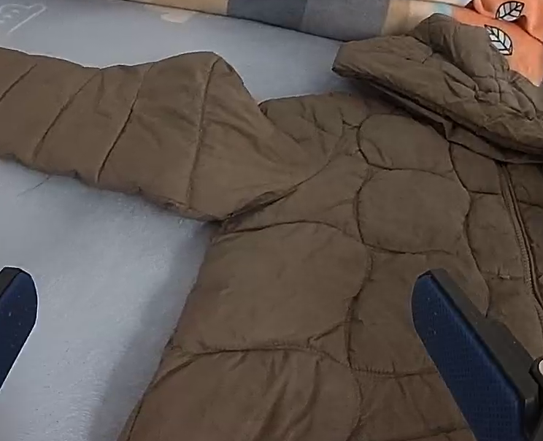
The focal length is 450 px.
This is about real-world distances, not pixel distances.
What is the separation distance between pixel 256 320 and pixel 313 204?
109 mm

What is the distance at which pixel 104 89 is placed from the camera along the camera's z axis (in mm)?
396

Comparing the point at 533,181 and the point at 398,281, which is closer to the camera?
the point at 398,281

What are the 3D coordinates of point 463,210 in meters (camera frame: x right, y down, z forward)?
(0.165, -0.003, 0.363)

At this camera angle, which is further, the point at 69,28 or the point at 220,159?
the point at 69,28

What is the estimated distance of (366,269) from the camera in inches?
11.92

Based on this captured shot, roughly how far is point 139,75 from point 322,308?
0.288 m

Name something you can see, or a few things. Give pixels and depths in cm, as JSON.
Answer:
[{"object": "brown quilted jacket", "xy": [382, 298], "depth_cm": 28.8}]

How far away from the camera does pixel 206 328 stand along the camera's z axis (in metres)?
0.253

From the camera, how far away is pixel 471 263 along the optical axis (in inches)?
12.81

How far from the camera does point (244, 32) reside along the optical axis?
59.7 cm

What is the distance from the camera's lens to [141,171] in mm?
320

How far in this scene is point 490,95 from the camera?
0.453 metres

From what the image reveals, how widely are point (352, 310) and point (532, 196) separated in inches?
9.77

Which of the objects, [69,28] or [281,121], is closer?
[281,121]

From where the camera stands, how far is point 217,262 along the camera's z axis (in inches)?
11.47

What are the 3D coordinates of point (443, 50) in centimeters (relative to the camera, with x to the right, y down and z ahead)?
(21.6, -19.9, 49.6)

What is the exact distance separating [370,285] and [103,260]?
0.610 feet
